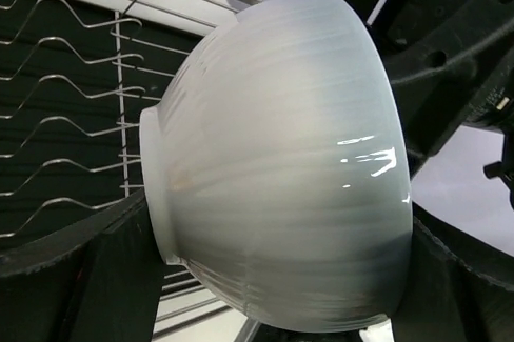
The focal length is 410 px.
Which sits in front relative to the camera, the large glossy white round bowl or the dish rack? large glossy white round bowl
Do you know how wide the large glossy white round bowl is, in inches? 2.8
